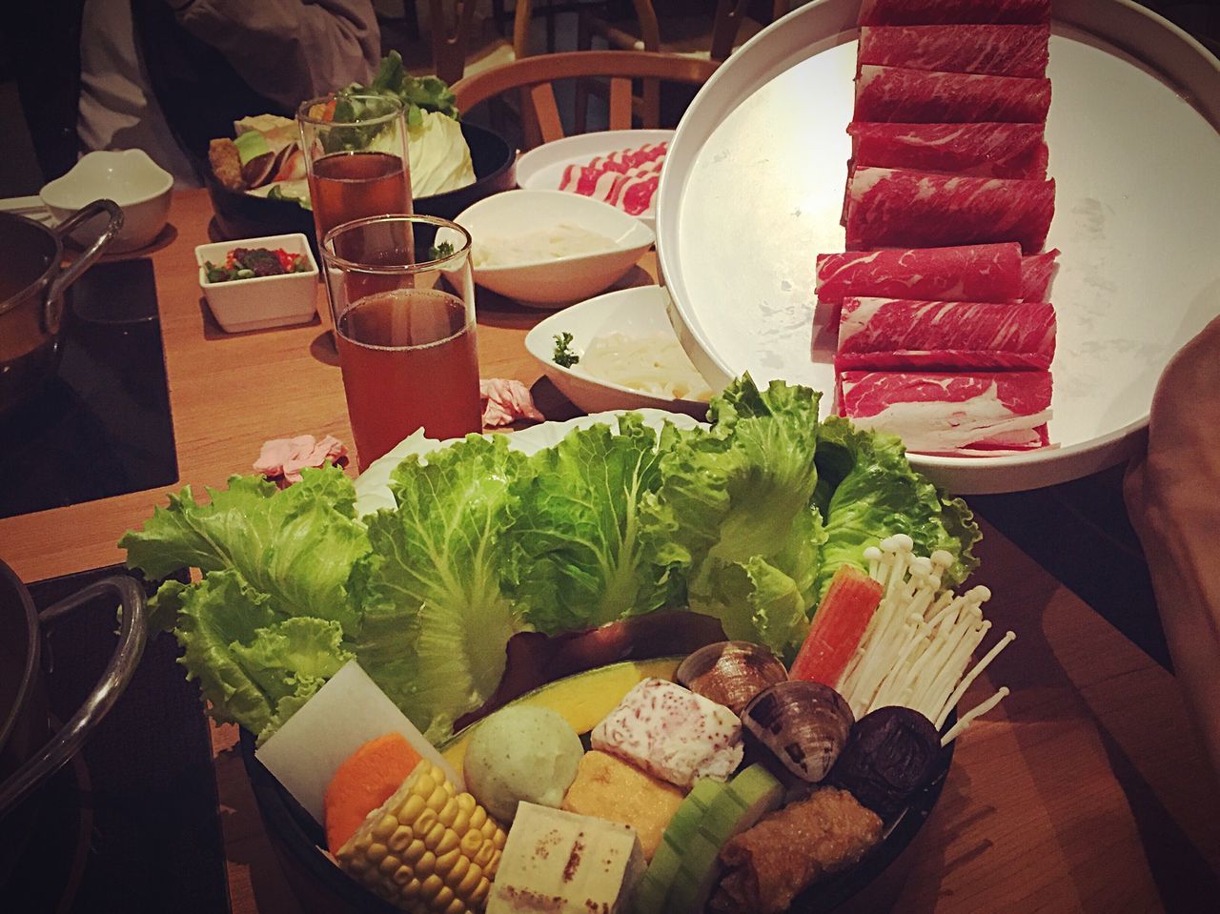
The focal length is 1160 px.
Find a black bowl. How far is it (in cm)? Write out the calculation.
Location: (357, 901)
Edge pixels: (274, 847), (904, 847)
Size in the image = 904 - 274 = 630 px
True size ~ 18.3 cm
Distance from the camera = focal length * true size / size in the image = 1160 * 18.3 / 630 = 33.7 cm
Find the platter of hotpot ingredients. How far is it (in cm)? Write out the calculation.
Location: (591, 657)
Edge pixels: (188, 657), (1011, 639)
Size in the image = sqrt((1011 - 188)**2 + (657 - 639)**2) = 823 px
True size ~ 28.1 cm
Distance from the camera = focal length * true size / size in the image = 1160 * 28.1 / 823 = 39.6 cm
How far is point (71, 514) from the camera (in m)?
0.545
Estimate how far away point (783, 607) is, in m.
0.403
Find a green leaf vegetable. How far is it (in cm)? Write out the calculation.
Location: (528, 548)
Edge pixels: (156, 615), (955, 499)
Size in the image = sqrt((955 - 156)**2 + (615 - 499)**2) = 807 px
True size ~ 28.3 cm
Distance from the camera = focal length * true size / size in the image = 1160 * 28.3 / 807 = 40.7 cm
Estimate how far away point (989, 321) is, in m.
0.490
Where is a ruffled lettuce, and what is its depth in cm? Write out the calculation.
Location: (442, 582)
Edge pixels: (419, 726), (466, 438)
Size in the image = sqrt((466 - 419)**2 + (726 - 438)**2) = 292 px
True size ~ 10.1 cm
Distance from the camera = focal length * true size / size in the image = 1160 * 10.1 / 292 = 40.1 cm
